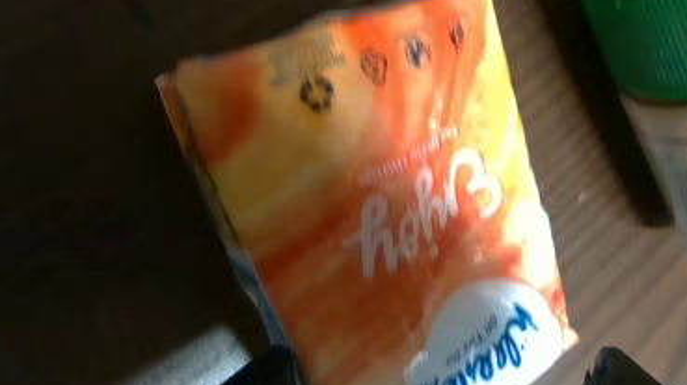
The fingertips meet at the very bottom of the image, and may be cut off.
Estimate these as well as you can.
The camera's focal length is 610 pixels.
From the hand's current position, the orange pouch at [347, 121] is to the left.
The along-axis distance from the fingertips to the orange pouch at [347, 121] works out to 0.01 meters.
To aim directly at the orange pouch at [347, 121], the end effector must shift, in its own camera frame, up.
